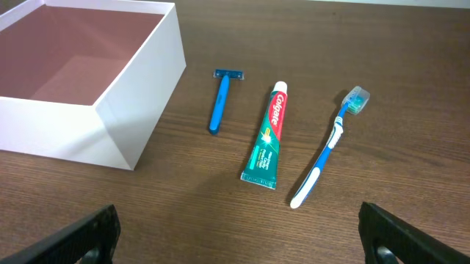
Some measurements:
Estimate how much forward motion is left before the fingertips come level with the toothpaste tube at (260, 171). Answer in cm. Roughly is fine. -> I'd say 13 centimetres.
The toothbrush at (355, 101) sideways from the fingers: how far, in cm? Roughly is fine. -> Should be 15 centimetres to the right.
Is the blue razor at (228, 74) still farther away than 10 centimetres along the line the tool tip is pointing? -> Yes.
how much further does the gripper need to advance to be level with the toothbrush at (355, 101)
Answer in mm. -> Roughly 212 millimetres ahead of the tips.
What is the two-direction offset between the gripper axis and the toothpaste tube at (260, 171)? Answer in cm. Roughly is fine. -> You'd move 3 centimetres to the right and 6 centimetres down.
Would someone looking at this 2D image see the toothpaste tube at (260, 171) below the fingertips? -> No.
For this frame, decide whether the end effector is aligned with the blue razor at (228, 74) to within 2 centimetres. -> Yes.
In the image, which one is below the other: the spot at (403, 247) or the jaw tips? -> The spot at (403, 247) appears below the jaw tips in the image.
